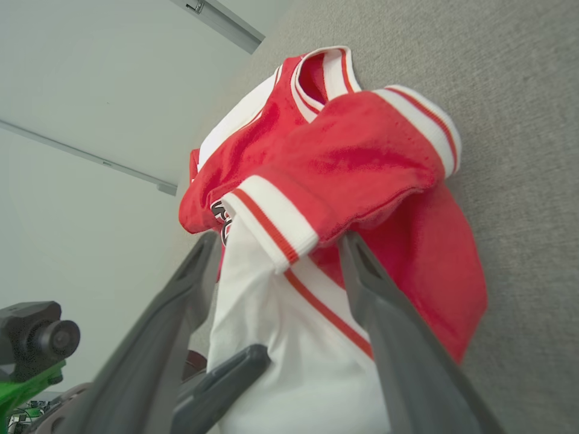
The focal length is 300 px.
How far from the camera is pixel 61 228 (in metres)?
1.203

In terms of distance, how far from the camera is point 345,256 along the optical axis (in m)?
0.094

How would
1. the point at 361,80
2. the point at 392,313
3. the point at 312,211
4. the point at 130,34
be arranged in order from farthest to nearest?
the point at 130,34 → the point at 361,80 → the point at 312,211 → the point at 392,313

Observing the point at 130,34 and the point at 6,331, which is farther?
the point at 130,34

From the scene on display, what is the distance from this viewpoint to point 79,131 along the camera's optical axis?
1.090 metres

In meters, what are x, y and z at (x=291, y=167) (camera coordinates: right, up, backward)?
(0.001, 0.019, -0.114)

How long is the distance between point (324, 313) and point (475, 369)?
0.074 metres

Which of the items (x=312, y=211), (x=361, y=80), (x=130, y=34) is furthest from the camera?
(x=130, y=34)

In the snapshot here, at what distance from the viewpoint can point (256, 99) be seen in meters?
0.281

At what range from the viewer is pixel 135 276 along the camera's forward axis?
133.4 centimetres

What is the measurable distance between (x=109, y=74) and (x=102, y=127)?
0.296m

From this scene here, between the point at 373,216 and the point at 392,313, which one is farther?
the point at 373,216

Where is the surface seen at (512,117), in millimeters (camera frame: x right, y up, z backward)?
(91, 41, -125)

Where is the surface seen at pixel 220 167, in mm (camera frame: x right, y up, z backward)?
(-56, 40, -241)

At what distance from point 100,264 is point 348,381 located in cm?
145.2

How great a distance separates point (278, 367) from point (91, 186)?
1.462 metres

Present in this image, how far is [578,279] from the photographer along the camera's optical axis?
105mm

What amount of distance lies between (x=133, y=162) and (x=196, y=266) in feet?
4.530

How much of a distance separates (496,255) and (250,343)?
103 mm

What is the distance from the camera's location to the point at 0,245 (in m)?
1.103

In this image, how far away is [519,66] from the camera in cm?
12.6

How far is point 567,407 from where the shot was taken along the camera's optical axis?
0.351 feet
